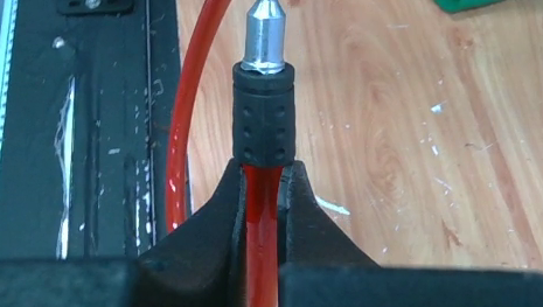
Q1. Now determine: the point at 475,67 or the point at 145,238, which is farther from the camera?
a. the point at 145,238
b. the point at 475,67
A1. b. the point at 475,67

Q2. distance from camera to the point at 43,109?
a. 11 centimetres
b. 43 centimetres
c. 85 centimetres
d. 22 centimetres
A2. b. 43 centimetres

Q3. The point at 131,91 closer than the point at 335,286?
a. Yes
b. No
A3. b. No

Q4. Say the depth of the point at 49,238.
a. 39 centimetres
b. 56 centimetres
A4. a. 39 centimetres

